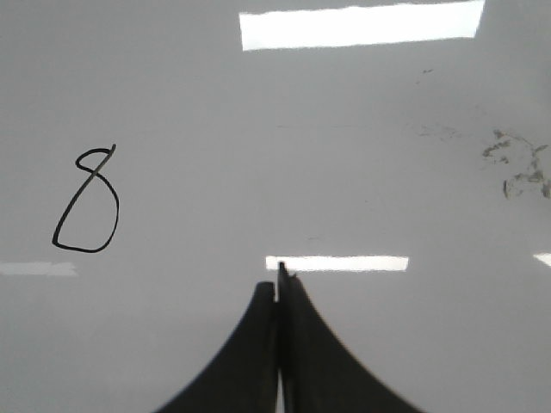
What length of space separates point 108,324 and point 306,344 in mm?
306

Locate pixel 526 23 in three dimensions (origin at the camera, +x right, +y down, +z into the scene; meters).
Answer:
(0.219, -0.150, 0.369)

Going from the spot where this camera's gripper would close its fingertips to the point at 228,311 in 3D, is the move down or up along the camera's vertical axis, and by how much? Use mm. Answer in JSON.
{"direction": "down", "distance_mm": 60}

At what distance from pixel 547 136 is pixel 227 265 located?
0.923 feet

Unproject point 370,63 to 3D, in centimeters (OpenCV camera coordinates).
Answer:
(8.6, -11.7, 37.3)

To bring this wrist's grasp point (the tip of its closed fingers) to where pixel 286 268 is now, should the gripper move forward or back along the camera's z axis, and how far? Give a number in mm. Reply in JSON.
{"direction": "forward", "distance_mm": 226}

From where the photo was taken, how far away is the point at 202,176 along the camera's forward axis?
36.3cm

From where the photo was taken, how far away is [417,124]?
0.359 m

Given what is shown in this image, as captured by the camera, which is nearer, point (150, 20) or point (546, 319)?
point (546, 319)

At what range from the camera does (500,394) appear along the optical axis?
12.32 inches

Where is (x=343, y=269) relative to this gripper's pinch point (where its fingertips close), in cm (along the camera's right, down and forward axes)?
(5.3, 2.7, 22.3)

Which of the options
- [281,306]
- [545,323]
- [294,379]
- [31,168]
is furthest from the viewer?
[31,168]

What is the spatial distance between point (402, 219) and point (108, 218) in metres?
0.245

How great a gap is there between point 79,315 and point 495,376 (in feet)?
1.064

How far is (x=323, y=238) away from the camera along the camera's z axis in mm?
345

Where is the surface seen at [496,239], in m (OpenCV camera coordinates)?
(0.175, 0.034, 0.335)

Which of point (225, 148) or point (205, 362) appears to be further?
point (225, 148)

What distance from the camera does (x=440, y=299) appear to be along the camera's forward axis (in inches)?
12.96

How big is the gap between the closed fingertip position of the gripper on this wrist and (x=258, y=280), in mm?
229

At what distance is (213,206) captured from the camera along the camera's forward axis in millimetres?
357

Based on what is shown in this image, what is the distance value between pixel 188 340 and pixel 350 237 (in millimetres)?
153

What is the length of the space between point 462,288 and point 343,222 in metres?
0.103

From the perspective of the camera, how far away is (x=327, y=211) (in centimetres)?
35.0

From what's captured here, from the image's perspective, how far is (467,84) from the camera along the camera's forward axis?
36.3 cm

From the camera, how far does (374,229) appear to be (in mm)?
344

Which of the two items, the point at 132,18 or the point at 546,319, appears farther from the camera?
the point at 132,18

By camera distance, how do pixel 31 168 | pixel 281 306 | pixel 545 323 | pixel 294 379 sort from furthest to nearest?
pixel 31 168 > pixel 545 323 > pixel 281 306 > pixel 294 379
